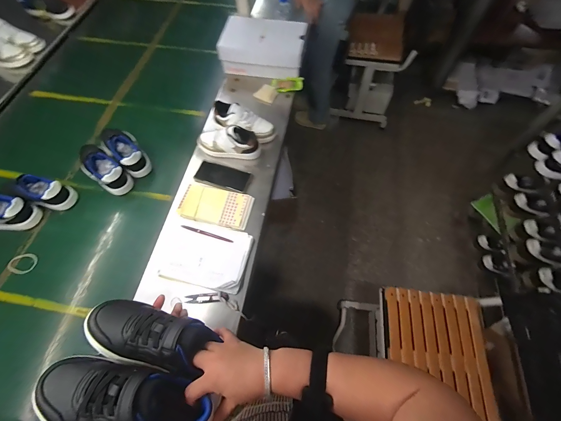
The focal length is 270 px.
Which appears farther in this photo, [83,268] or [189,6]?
[189,6]

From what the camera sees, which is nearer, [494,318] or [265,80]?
[265,80]

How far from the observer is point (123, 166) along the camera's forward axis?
771 mm

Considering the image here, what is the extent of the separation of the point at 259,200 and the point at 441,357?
0.690 metres

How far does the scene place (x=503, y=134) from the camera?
167.9 centimetres

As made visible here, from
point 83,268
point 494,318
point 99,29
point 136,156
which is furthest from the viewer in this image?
point 99,29

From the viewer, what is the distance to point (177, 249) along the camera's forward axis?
2.230ft

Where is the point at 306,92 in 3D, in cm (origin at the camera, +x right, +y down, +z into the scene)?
(14.8, -67.0, 151.5)

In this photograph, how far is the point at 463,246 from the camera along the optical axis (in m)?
1.357

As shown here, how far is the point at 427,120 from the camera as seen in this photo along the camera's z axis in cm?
182.2

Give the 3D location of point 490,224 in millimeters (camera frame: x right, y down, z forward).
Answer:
(969, 63, 1231)

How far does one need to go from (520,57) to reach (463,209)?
1.148m

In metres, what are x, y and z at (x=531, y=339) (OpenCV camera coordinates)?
(0.683, 0.351, 0.727)

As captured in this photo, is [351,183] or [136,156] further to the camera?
[351,183]

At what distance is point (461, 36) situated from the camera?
154.4cm

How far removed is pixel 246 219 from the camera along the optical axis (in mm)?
726

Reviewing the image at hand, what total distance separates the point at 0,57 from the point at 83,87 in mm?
266

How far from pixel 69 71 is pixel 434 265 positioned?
1.833m

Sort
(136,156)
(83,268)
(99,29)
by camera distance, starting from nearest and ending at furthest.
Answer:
1. (136,156)
2. (83,268)
3. (99,29)

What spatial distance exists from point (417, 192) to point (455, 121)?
0.651 metres

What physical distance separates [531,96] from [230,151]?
2113 mm

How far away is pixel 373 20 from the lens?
5.027 feet

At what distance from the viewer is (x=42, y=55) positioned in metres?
1.059
